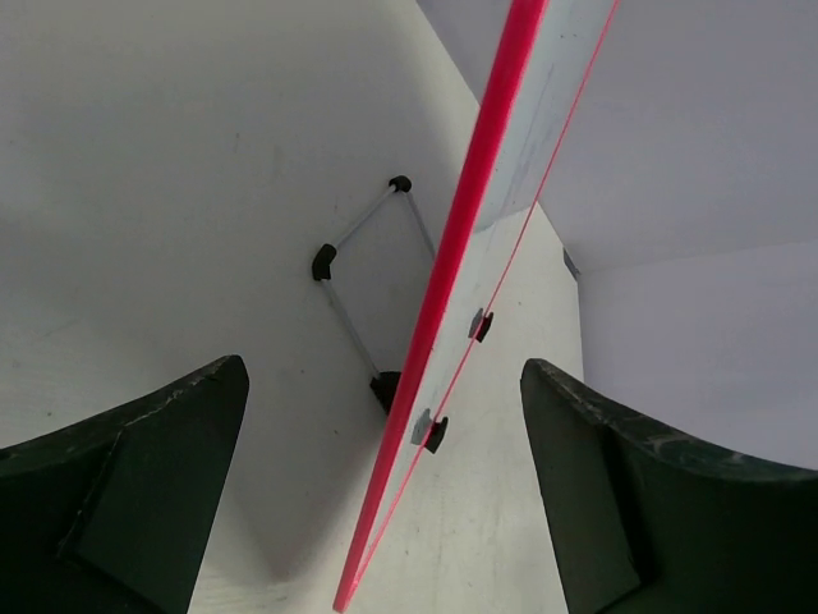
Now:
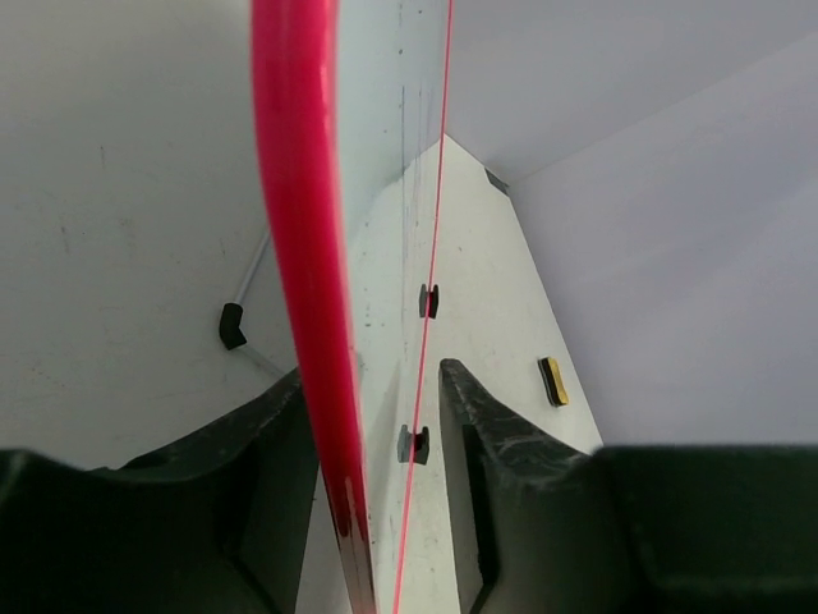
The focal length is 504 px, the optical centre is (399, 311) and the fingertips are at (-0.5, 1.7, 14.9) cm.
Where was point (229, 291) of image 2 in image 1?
[330, 236]
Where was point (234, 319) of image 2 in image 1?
[327, 257]
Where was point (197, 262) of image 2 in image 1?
[316, 204]
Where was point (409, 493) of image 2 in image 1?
[410, 474]
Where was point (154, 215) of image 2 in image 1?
[298, 155]
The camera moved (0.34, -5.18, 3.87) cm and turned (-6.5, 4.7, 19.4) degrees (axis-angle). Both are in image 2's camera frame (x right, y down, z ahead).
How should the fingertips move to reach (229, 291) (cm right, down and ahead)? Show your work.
Same point in image 1: (330, 236)
Lens distortion: small
Corrected for the turn = (330, 236) rotated by (6.5, -4.7, -19.4) degrees = (254, 211)
Disparity in y = 211 - 291 = -80 px
Pixels from centre = 211 - 311 = -100 px
Depth = (focal length · move down - pixels from centre · move ahead) / disparity = (504 · (-5.18) - (-100) · 3.87) / (-80) = (-2610.72 - (-387)) / (-80) = -2223.72 / (-80) = 27.8 cm
Right of the camera = (x - centre x) · depth / focal length = (229 - 399) · 27.8 / 504 = -9.4 cm
Down from the camera = (y - centre y) · depth / focal length = (291 - 311) · 27.8 / 504 = -1.1 cm
Offset = (right, down, depth) - fingertips = (-9.4, -1.1, 27.8) - (-0.5, 1.7, 14.9) = (-8.9, -2.8, 12.9) cm
Is that point where the fingertips would close? no
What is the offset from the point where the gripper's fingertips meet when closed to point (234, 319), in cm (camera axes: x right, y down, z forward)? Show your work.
Same point in image 1: (327, 257)
Lens distortion: small
Corrected for the turn = (327, 257) rotated by (6.5, -4.7, -19.4) degrees = (259, 233)
Disparity in y = 233 - 319 = -86 px
Pixels from centre = 233 - 311 = -78 px
Depth = (focal length · move down - pixels from centre · move ahead) / disparity = (504 · (-5.18) - (-78) · 3.87) / (-86) = (-2610.72 - (-301.86)) / (-86) = -2308.86 / (-86) = 26.8 cm
Right of the camera = (x - centre x) · depth / focal length = (234 - 399) · 26.8 / 504 = -8.8 cm
Down from the camera = (y - centre y) · depth / focal length = (319 - 311) · 26.8 / 504 = 0.4 cm
Offset = (right, down, depth) - fingertips = (-8.8, 0.4, 26.8) - (-0.5, 1.7, 14.9) = (-8.3, -1.3, 11.9) cm
Is that point where the fingertips would close? no
